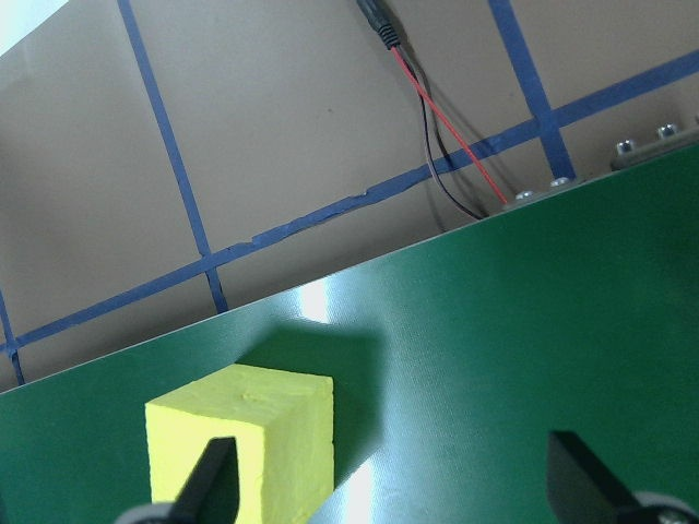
In the real scene, the surface at (401, 430) and the surface at (530, 445) are separated by 5.7 cm, point to point.
The estimated depth of the surface at (318, 189) from the camera is 32.3 cm.
In this image, the depth of the surface at (530, 445) is roughly 21.1 cm.
The surface at (661, 38) lies at roughly 24.3 cm from the camera.
Along the camera's viewing axis, the surface at (401, 430) is 23.5 cm out.
The distance between the lens and the surface at (516, 67) is 27.1 cm.
The segment joining the surface at (318, 189) and the surface at (471, 488) has a length of 19.2 cm.
The camera is separated from the surface at (228, 412) by 20.6 cm.
